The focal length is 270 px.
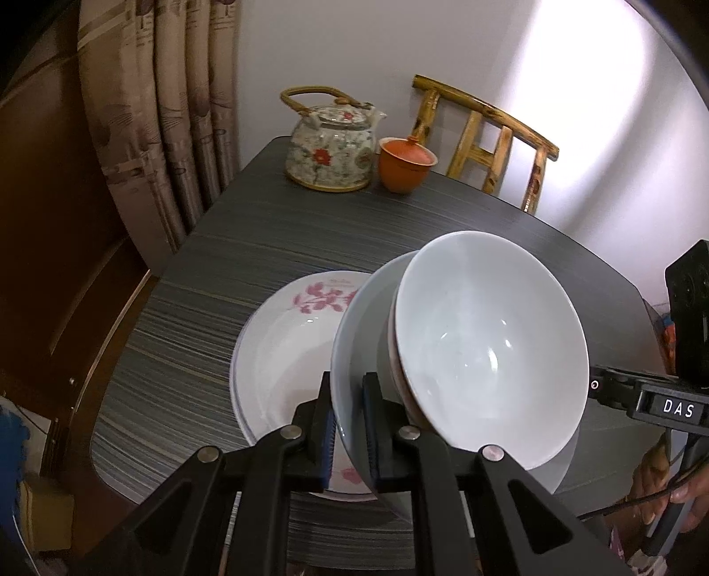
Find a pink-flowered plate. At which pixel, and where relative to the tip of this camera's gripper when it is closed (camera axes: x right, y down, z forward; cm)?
(293, 337), offset (-4.5, -0.9, 8.0)

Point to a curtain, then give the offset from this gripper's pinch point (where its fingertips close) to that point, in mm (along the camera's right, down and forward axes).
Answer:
[164, 111], offset (-420, -473, 256)

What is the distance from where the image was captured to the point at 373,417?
3.40 inches

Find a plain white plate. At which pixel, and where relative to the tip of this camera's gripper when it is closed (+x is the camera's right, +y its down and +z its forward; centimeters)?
(355, 324), offset (0.3, -2.6, -1.2)

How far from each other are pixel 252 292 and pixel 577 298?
528 millimetres

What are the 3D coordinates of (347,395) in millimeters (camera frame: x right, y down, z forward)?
(-1, 36, 103)

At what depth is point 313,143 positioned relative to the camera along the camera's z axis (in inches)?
12.11

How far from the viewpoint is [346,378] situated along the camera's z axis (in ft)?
0.35

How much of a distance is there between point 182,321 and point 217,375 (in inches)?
2.60

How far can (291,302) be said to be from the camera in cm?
21.3

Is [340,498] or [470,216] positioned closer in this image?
[340,498]

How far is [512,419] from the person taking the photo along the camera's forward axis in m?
0.11

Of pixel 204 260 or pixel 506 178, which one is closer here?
pixel 204 260

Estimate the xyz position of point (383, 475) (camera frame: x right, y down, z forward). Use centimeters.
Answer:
(0.9, 4.8, 6.5)

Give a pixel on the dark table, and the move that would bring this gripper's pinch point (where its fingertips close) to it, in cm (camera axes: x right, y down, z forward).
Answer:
[266,231], offset (-9.7, -12.1, 16.9)

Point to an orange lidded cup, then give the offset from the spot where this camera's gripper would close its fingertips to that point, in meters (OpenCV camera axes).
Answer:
(406, 164), offset (0.078, -0.228, 0.204)

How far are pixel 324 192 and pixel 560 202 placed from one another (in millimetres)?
728

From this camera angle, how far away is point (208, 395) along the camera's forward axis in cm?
19.1

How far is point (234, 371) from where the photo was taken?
0.557ft

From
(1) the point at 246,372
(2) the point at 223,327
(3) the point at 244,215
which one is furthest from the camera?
(3) the point at 244,215

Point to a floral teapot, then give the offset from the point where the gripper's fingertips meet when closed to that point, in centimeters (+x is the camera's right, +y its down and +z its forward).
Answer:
(330,151), offset (-2.5, -23.3, 18.1)

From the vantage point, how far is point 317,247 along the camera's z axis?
11.80 inches

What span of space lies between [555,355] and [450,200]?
37.3cm
